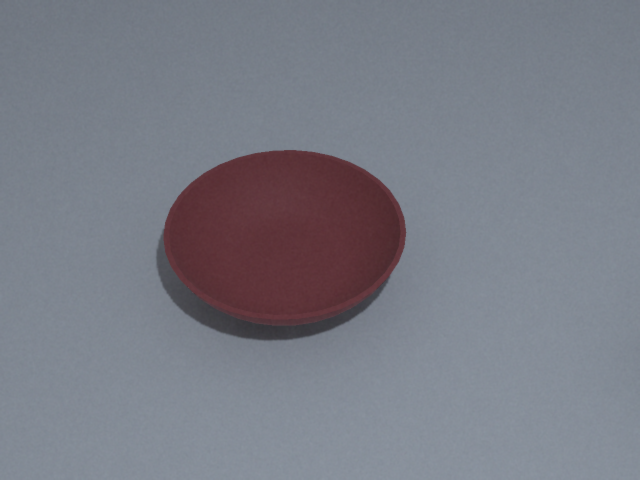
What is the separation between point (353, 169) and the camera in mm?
561

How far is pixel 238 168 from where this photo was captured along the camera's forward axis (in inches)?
22.30

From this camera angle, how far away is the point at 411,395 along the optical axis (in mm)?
489

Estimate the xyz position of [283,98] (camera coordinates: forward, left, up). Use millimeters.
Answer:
(660, 24, 94)

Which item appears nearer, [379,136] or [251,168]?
[251,168]

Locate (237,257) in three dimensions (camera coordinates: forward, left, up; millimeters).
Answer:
(551, 46, -10)

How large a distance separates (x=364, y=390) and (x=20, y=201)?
0.794 feet

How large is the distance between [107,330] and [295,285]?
101mm

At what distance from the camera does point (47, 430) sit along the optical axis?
18.71 inches

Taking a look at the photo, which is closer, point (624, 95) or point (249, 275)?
point (249, 275)

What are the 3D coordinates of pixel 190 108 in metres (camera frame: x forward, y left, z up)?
(0.653, 0.085, 0.086)

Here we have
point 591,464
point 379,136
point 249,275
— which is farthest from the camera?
point 379,136

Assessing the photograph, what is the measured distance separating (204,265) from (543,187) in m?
0.210

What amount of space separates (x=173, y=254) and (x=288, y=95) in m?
0.188

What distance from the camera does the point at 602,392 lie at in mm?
490

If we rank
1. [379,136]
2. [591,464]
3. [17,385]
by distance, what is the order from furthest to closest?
[379,136], [17,385], [591,464]

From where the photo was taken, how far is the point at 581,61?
69.0cm

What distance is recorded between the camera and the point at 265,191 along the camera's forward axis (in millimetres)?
573

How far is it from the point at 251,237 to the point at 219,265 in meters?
0.028

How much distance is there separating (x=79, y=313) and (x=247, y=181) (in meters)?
0.120

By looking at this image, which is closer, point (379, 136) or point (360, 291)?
point (360, 291)

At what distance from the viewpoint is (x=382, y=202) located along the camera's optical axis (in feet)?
1.798

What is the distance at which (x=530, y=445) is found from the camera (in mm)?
469
